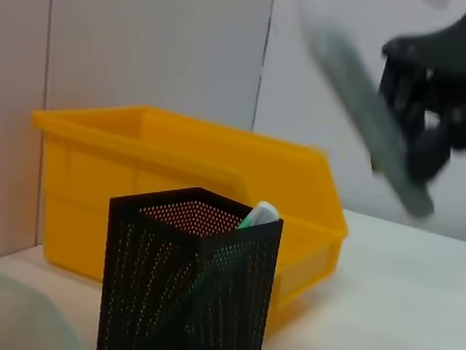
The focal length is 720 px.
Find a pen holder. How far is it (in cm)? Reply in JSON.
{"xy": [188, 299], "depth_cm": 37.3}
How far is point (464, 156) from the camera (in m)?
0.868
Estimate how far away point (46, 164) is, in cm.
55.0
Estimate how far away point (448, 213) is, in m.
0.892
